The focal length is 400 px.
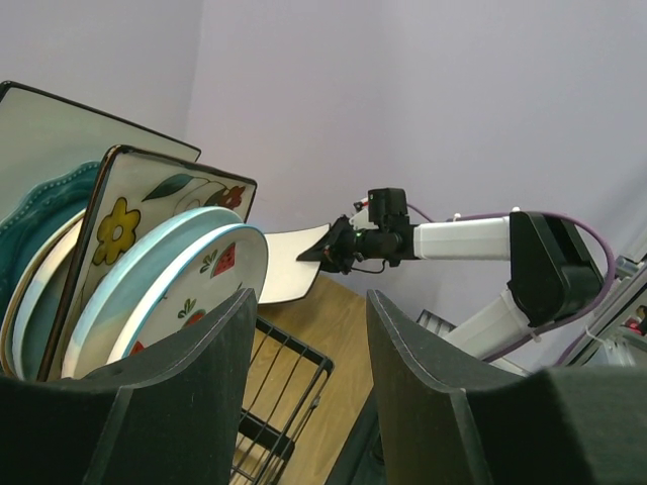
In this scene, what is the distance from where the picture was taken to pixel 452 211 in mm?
843

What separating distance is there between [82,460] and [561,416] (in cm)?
5.5

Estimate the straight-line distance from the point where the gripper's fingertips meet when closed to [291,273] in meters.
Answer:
0.653

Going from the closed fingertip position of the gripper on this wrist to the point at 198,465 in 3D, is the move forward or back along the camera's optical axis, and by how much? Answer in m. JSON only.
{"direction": "back", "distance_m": 0.066}

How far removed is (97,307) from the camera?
0.238 metres

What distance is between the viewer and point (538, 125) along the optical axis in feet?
2.379

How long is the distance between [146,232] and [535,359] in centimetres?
87.4

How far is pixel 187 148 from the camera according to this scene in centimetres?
42.0

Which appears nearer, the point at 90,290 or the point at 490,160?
the point at 90,290

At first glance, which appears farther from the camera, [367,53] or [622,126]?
[367,53]

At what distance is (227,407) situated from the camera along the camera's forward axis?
0.108 metres

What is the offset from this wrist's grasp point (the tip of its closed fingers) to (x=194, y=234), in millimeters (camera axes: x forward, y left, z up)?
(147, 92, 28)

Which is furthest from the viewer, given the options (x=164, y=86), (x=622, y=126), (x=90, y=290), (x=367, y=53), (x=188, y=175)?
(x=164, y=86)

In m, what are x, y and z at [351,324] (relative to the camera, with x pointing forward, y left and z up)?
(0.848, -0.054, -0.166)

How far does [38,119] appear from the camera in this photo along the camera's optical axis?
26.6 cm

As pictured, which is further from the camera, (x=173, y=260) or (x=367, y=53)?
(x=367, y=53)

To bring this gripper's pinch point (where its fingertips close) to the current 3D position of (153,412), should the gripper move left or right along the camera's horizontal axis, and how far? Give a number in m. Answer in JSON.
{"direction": "left", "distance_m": 0.021}

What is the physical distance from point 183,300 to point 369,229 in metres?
0.473

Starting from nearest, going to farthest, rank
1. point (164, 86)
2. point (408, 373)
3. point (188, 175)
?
point (408, 373)
point (188, 175)
point (164, 86)

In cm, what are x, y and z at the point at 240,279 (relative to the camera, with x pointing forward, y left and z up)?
(38.8, 8.4, -3.1)

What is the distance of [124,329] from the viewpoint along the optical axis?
23.9 cm

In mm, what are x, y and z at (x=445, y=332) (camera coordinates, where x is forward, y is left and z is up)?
(919, -277, -199)

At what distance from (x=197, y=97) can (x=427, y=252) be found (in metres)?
0.702

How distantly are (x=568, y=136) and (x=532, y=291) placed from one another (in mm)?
428

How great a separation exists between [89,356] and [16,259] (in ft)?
0.347

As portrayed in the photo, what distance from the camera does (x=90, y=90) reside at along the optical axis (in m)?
0.737

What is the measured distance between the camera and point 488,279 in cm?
86.4
